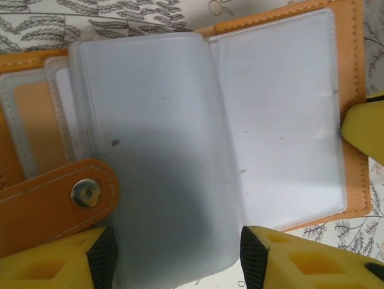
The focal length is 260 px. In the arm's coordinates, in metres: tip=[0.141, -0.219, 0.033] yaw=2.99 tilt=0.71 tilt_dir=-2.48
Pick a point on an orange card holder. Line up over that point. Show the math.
Orange card holder: at (15, 211)
Where the gripper would land: (166, 233)
Offset right in the picture ≈ -0.051 m
Offset up in the picture ≈ 0.014 m
Picture right, in the arm's axes = (cos(yaw), sin(yaw)) = (cos(2.99), sin(2.99)) = (-0.989, 0.151)
Picture up, in the arm's axes = (-sin(yaw), cos(yaw)) = (-0.151, -0.989)
Move = offset right × picture right + offset up × picture up = -0.051 × (-0.989, 0.151) + 0.014 × (-0.151, -0.989) = (0.048, -0.022) m
New position = tip + move = (0.141, -0.219) + (0.048, -0.022) = (0.189, -0.241) m
Length of the move = √(0.048² + (-0.022)²) = 0.053 m
Lined up before moving (within 0.02 m)? 0.053 ≥ 0.02, so no
